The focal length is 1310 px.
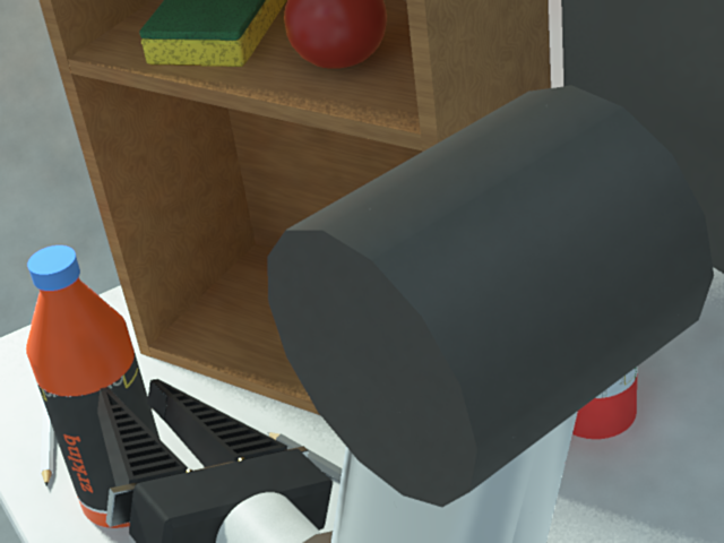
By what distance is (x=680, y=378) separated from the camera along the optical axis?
976 mm

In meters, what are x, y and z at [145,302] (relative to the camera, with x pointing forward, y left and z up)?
(1.044, 0.172, -0.025)

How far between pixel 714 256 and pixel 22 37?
691 mm

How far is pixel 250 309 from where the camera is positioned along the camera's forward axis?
1.08 metres

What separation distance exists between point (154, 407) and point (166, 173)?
0.26m

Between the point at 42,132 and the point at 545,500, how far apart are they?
3.085ft

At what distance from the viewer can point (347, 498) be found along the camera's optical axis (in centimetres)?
50.8

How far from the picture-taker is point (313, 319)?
0.43 meters

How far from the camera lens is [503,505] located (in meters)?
0.47

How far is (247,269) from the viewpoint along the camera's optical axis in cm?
112.9

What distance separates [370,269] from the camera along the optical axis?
38.7 cm

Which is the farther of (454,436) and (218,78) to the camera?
(218,78)

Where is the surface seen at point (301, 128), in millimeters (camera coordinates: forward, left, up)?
(1044, 48, 114)

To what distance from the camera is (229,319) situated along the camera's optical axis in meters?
1.08

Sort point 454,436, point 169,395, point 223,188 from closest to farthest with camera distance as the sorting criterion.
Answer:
point 454,436, point 169,395, point 223,188

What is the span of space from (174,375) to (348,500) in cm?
55.8

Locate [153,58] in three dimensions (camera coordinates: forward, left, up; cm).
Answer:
(87.7, 13.9, 14.2)

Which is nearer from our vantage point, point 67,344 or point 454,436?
point 454,436

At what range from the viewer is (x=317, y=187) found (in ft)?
3.52

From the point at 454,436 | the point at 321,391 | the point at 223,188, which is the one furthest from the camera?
the point at 223,188

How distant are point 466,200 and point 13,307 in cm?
107.6

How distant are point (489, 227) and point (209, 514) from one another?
0.35m
